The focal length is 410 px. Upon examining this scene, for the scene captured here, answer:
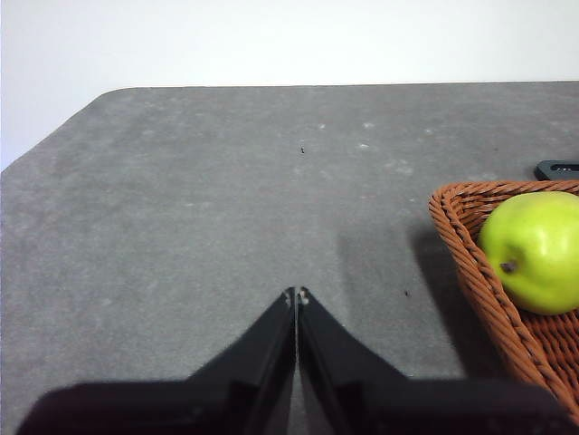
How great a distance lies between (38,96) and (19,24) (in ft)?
0.389

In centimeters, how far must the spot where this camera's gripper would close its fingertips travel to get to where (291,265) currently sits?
19.5

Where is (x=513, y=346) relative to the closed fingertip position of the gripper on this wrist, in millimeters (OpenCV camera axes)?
(96, 30, 50)

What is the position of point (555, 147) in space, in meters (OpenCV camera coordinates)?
(0.317, -0.087, 0.507)

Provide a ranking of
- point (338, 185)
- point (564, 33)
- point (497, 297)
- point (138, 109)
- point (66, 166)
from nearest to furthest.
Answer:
point (497, 297), point (338, 185), point (66, 166), point (138, 109), point (564, 33)

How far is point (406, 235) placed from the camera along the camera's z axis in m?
0.359

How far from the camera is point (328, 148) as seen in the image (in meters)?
0.513

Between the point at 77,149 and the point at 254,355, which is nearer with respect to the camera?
the point at 254,355

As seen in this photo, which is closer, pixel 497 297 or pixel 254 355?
pixel 254 355

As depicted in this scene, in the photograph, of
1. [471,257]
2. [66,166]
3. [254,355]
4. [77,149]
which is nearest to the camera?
[254,355]

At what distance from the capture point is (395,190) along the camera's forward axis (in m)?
0.423

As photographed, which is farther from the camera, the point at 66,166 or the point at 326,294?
the point at 66,166

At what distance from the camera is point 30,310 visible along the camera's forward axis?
0.289 m

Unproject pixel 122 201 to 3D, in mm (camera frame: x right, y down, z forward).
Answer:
(-172, -16, 409)

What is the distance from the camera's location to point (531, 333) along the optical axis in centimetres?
25.0

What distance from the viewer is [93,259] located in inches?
13.17

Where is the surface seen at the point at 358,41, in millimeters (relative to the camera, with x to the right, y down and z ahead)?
(105, -297, 694)

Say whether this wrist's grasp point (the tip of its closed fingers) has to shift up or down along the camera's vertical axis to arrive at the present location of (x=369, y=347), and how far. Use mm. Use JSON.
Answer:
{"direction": "down", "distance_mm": 55}

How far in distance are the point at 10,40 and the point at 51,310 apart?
0.600m

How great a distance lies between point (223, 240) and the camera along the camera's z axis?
0.354 m

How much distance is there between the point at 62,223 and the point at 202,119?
0.277 metres

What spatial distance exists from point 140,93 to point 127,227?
41.6 cm

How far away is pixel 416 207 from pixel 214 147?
26.1 cm

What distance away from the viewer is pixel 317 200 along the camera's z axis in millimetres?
409

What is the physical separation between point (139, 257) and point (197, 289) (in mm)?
66

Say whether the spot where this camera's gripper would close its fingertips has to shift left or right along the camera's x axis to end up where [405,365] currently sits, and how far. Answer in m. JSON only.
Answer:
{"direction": "right", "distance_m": 0.066}

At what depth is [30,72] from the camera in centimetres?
70.0
